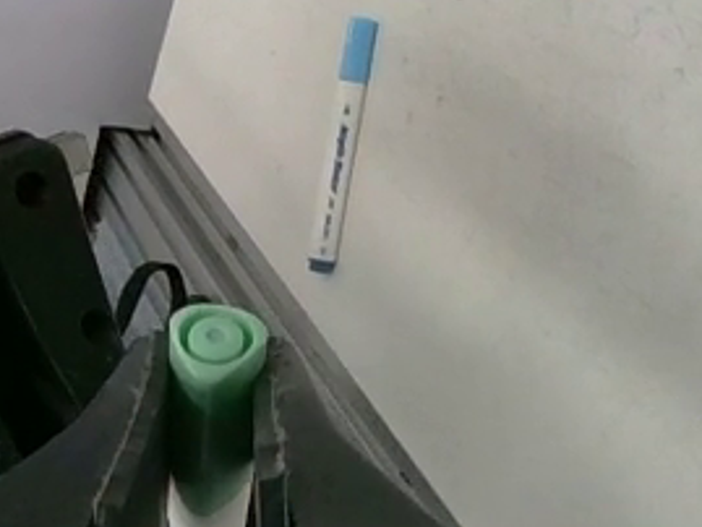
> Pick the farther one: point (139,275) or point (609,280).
point (139,275)
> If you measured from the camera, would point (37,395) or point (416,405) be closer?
point (37,395)
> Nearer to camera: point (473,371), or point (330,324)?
point (473,371)
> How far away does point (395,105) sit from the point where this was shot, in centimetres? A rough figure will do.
about 46 cm
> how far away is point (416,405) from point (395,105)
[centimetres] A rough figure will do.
about 13 cm
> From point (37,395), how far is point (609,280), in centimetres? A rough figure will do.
about 21 cm
